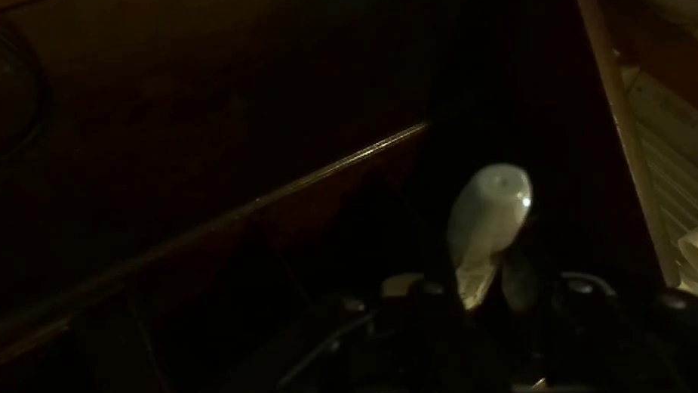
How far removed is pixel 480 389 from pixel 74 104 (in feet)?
1.032

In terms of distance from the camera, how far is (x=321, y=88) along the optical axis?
434 mm

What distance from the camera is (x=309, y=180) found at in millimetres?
501

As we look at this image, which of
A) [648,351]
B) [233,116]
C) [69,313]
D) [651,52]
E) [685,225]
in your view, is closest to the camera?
[648,351]

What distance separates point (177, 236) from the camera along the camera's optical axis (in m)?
0.468

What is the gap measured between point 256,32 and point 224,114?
6.8cm

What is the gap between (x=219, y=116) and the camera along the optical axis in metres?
0.398

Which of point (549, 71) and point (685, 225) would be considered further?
point (685, 225)

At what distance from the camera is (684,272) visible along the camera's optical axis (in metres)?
0.734

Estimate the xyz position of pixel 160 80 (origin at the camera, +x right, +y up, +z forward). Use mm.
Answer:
(-116, 72, 349)

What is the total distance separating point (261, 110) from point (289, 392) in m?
0.341

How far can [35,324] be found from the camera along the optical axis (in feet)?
1.446

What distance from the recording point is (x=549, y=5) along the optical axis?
1.275 ft

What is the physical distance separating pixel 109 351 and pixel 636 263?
41.5cm

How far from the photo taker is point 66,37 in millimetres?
299

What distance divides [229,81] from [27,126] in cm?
12.1

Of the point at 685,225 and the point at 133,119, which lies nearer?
the point at 133,119

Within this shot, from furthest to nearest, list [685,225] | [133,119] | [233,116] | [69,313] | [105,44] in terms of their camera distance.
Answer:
1. [685,225]
2. [69,313]
3. [233,116]
4. [133,119]
5. [105,44]

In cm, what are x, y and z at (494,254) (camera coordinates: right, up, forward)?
(4.4, -1.8, 16.7)

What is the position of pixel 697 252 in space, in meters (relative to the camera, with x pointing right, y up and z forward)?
(0.461, -0.073, 0.709)

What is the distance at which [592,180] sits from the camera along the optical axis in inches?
16.87

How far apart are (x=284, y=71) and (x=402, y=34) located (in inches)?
4.08
